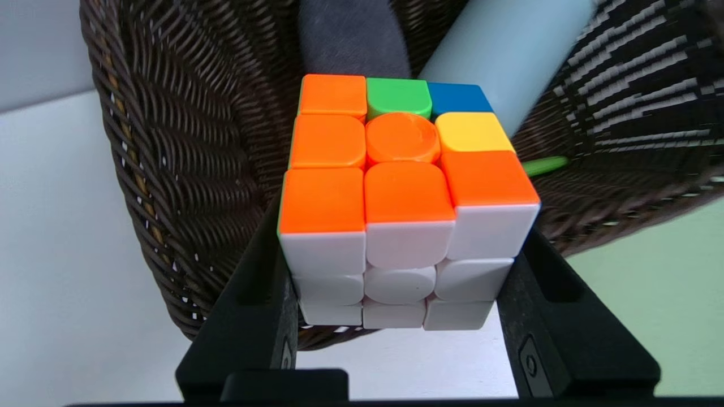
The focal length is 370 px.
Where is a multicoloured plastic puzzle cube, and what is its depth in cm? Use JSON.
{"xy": [410, 202], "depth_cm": 7.9}
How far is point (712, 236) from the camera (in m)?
0.260
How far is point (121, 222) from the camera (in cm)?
24.9
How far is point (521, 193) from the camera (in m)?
0.078
